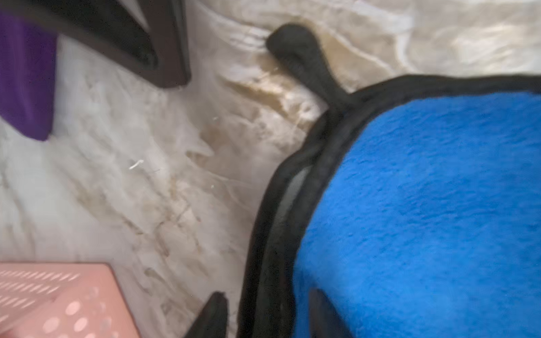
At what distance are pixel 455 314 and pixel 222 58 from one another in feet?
0.50

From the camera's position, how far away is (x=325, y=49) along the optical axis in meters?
0.10

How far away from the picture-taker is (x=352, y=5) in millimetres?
96

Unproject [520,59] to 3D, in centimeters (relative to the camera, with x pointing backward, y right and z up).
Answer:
(-8.4, 9.2, 3.8)

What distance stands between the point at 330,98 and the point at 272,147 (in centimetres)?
3.8

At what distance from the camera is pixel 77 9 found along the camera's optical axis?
0.241 feet

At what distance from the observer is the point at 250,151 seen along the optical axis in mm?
128

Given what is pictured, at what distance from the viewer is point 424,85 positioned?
0.09 m

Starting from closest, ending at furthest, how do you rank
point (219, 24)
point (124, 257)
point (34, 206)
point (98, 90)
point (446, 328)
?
1. point (446, 328)
2. point (219, 24)
3. point (98, 90)
4. point (124, 257)
5. point (34, 206)

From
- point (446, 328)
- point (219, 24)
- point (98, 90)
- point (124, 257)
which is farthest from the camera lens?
point (124, 257)

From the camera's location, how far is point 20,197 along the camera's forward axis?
220 millimetres

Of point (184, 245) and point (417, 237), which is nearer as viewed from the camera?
point (417, 237)

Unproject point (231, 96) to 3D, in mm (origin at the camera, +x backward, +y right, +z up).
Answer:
(-123, -21, 36)

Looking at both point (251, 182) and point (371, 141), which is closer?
point (371, 141)

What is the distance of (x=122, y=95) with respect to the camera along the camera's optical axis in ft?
0.48

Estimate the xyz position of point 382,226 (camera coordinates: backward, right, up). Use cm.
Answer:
(-9.6, 4.8, -2.3)

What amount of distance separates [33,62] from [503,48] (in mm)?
257

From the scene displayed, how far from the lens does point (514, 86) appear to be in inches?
3.28

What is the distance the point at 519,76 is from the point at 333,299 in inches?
4.18

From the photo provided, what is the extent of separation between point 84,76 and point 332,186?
17.5cm

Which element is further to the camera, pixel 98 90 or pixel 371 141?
pixel 98 90

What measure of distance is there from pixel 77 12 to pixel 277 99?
7.9 cm

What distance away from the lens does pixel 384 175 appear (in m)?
0.10
